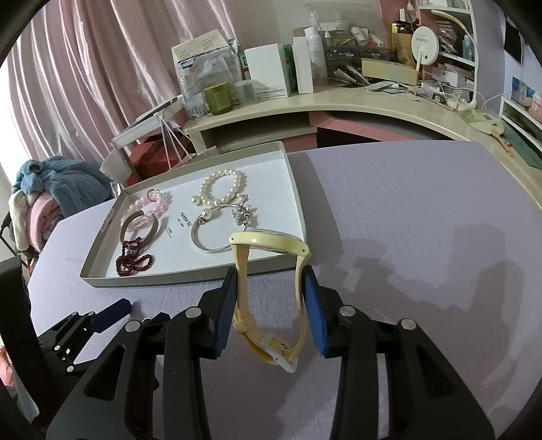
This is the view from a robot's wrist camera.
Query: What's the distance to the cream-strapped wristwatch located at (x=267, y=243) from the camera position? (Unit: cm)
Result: About 11.1cm
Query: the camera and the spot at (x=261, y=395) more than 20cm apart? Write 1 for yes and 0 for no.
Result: 0
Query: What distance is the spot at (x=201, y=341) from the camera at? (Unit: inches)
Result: About 2.6in
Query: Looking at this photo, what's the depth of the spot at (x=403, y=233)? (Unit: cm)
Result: About 17.4cm
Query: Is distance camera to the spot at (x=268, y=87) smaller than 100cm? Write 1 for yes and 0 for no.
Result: 1
